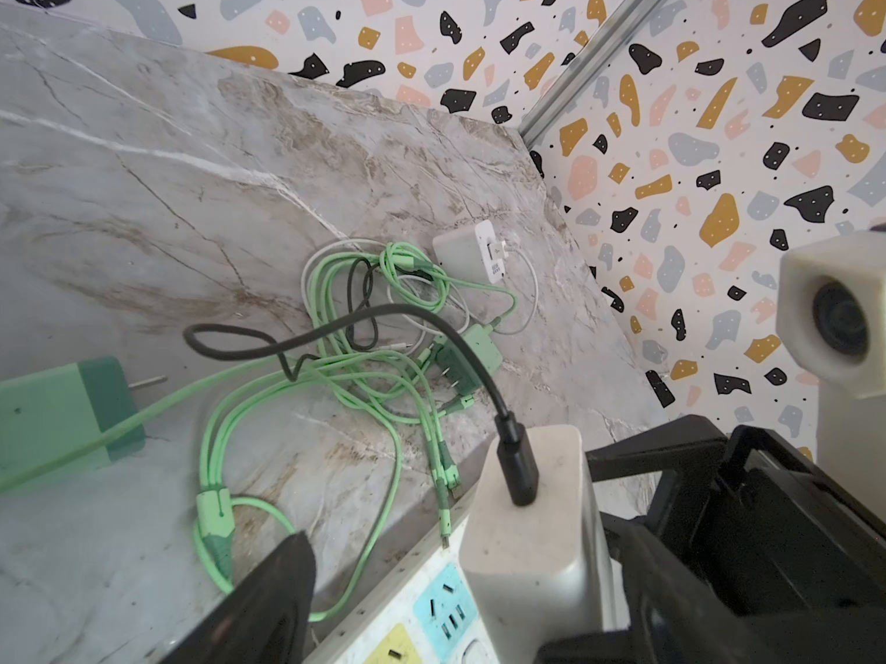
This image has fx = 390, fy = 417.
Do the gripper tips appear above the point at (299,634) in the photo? yes
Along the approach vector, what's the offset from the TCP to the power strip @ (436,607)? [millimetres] ~67 mm
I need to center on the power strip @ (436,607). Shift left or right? left
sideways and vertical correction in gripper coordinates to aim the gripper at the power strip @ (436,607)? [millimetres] left by 18 mm; down by 142 mm
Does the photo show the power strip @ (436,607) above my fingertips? no
